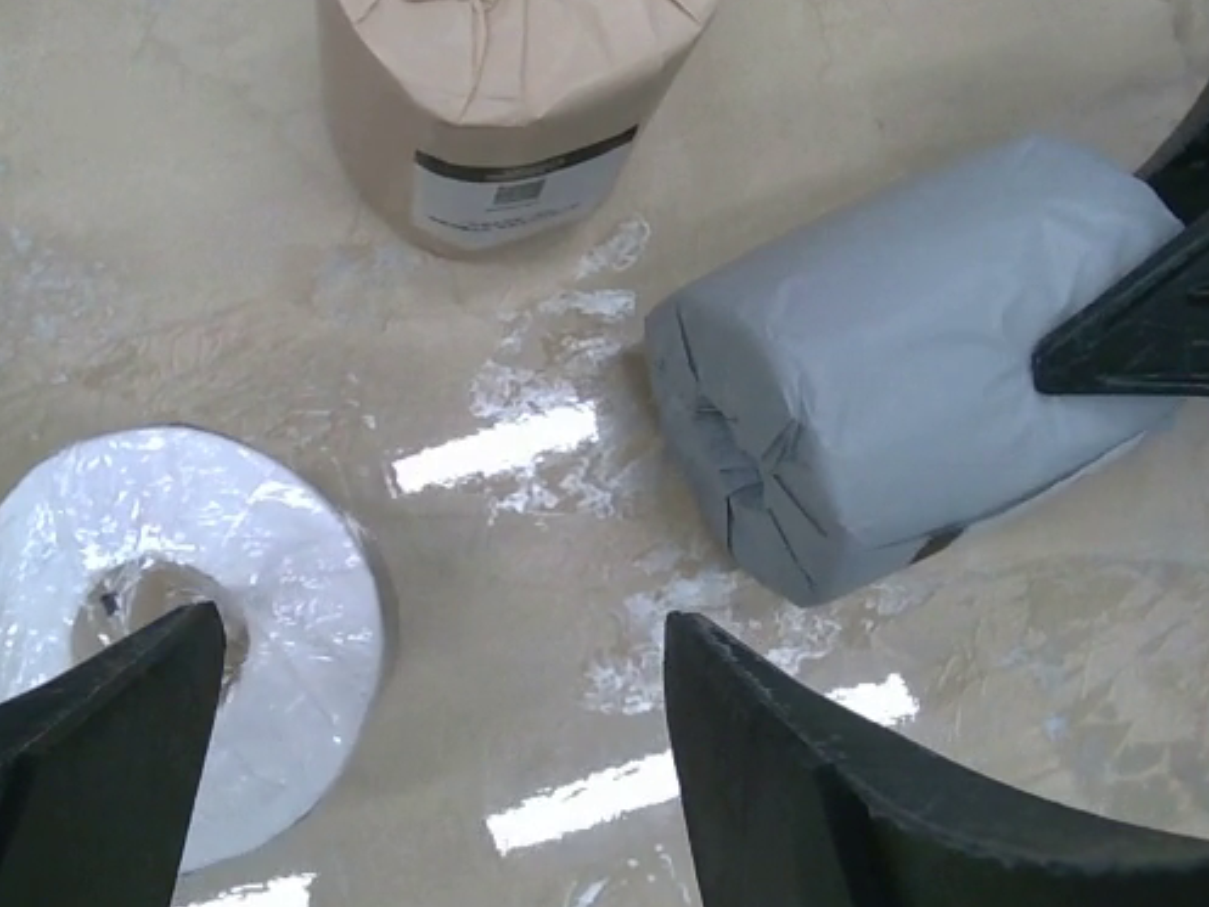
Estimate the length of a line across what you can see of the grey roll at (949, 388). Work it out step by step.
Real size ≈ 8.7 cm
Endpoints: (858, 205), (1009, 507)
Size in the image = √((1009 - 858)² + (507 - 205)²) = 338 px
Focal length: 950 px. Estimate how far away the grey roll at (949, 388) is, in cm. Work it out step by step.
Depth = focal length × real size / size in the image = 950 × 8.7 / 338 = 24.5 cm
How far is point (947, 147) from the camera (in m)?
0.35
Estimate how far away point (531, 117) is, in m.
0.22
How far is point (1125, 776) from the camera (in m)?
0.33
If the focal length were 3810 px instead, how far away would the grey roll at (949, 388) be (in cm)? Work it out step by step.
Depth = focal length × real size / size in the image = 3810 × 8.7 / 338 = 98.1 cm
